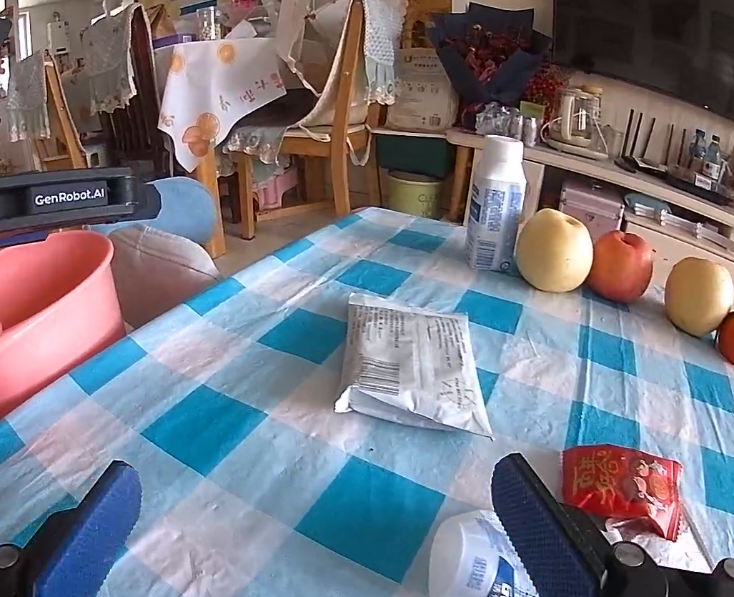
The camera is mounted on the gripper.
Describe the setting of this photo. It is a home interior with chairs, a wall-mounted screen and a long cabinet in the background.
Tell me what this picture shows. A gripper reaches over a table holding a white packet, a red wrapper, white bottles and several fruits, with a pink tub off to the left.
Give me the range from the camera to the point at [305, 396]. 26.2 centimetres
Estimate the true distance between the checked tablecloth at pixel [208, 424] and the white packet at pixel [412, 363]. 12.7 centimetres
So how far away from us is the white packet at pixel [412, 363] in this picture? 26.5 centimetres
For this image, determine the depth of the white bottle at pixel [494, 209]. 40.8 centimetres
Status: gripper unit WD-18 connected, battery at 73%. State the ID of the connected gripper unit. The connected gripper unit is WD-18.
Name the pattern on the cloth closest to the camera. Blue and white checks
